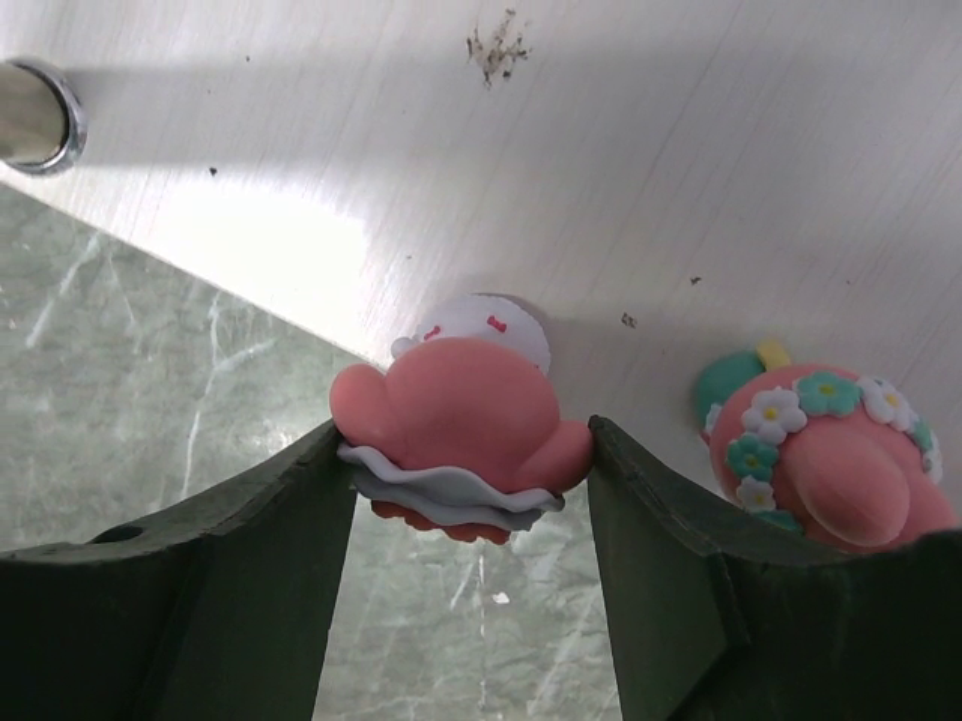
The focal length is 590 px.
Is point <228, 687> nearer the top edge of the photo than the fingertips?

No.

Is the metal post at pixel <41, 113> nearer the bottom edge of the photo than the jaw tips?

No.

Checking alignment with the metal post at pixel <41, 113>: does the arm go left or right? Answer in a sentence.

The side of the gripper that the metal post at pixel <41, 113> is on is the left.

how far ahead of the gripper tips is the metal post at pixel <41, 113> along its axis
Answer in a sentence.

The fingertips would draw even with the metal post at pixel <41, 113> after a forward move of 6.5 centimetres.

